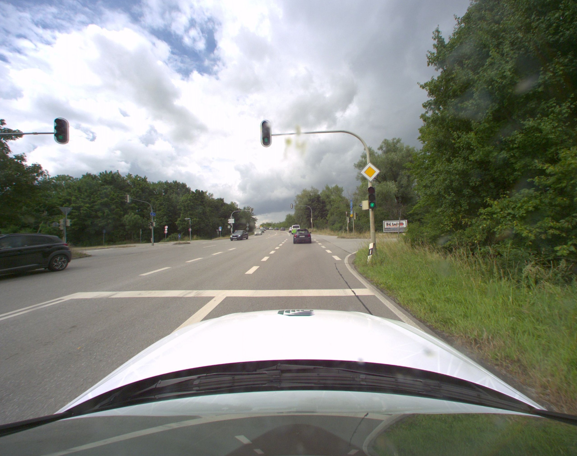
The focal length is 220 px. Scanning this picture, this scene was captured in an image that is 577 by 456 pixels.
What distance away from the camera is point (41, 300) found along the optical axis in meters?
5.06

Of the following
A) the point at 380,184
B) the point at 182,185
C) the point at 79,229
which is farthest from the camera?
the point at 182,185

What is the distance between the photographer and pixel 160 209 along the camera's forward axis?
161 feet

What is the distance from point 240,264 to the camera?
31.6ft

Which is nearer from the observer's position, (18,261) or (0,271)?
(0,271)

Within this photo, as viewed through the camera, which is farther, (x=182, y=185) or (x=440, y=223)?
(x=182, y=185)

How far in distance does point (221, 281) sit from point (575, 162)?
8877 millimetres

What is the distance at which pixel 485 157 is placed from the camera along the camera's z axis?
275 inches

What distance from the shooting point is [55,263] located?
9005 mm

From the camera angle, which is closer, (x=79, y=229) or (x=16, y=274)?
(x=16, y=274)

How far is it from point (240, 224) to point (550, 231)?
76.6 m

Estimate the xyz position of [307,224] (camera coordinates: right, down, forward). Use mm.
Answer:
(6059, -1080, 68587)

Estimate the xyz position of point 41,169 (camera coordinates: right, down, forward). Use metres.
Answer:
(-16.73, -3.94, 15.12)

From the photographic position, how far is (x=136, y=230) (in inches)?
1718

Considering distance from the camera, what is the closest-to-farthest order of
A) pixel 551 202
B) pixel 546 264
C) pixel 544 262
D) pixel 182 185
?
pixel 551 202 → pixel 546 264 → pixel 544 262 → pixel 182 185

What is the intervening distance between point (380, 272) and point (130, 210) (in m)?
54.9

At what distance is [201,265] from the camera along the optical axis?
953cm

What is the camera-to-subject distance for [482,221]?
740cm

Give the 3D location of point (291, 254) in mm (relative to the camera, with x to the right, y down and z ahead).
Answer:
(215, 1524, 12761)

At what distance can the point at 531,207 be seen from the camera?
5.82 meters

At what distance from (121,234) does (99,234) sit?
228 inches

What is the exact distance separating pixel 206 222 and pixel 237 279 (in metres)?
45.1

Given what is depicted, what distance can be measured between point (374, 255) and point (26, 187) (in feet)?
69.4
